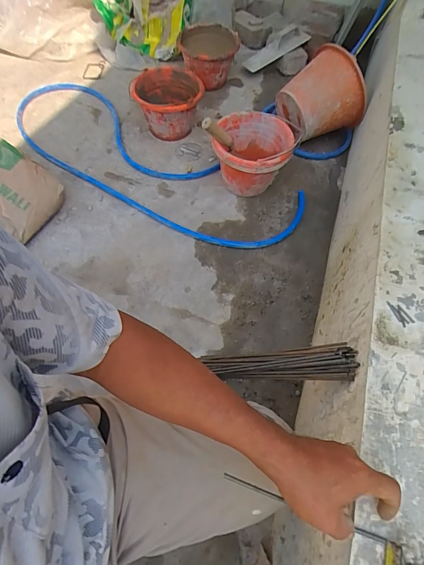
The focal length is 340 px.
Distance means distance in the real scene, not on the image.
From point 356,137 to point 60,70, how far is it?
1.282 meters

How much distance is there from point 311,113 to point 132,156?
2.039 ft

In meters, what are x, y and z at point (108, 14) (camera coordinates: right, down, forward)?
(-0.444, -1.148, 1.449)

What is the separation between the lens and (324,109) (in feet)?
3.502

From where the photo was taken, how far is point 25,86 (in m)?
1.426

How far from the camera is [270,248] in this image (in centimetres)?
101.1

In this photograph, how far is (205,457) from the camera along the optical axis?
1.601 feet

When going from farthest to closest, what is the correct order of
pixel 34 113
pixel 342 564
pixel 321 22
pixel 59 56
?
pixel 321 22, pixel 59 56, pixel 34 113, pixel 342 564

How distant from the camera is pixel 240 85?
144.3 centimetres

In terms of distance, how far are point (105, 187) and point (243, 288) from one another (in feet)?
1.901

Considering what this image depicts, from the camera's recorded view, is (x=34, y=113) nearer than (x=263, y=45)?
Yes

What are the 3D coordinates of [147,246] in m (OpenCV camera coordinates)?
(-0.194, -0.108, 1.011)

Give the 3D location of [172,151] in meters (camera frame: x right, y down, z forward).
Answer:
(-0.142, -0.467, 1.205)

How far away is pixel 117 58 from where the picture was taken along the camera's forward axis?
56.52 inches

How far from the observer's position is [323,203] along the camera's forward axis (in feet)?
3.640

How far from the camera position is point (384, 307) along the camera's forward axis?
519mm

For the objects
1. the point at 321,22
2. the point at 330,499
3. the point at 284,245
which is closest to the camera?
the point at 330,499

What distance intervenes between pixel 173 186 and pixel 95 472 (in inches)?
36.11

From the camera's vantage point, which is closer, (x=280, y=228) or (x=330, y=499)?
(x=330, y=499)

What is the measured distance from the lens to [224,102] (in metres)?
1.337

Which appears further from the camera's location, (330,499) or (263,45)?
(263,45)

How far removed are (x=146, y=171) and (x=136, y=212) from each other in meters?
0.178

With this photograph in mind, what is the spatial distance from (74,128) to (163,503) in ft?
4.212
